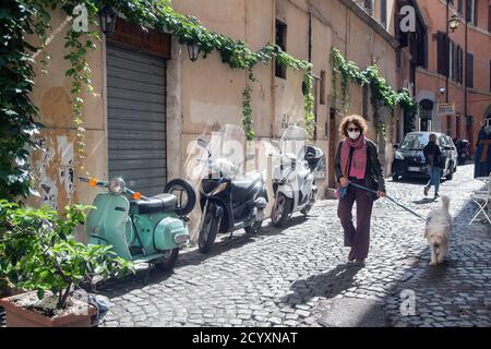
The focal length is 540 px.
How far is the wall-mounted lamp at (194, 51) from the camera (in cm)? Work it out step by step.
Edge pixels: (193, 43), (193, 62)
Actual size ≈ 25.9 cm
Size in the image = 62 - 43 = 19 px
Distance from the camera = focal length · actual size / size in the image = 540 · 25.9 / 19 = 736.1 cm
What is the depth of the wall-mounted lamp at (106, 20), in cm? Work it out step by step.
Edge pixels: (106, 5), (110, 33)
Actual size ≈ 30.8 cm
Size in the image = √((110 - 106)² + (33 - 5)²) = 28 px
Distance from the camera = focal length · actual size / size in the image = 540 · 30.8 / 28 = 594.0 cm
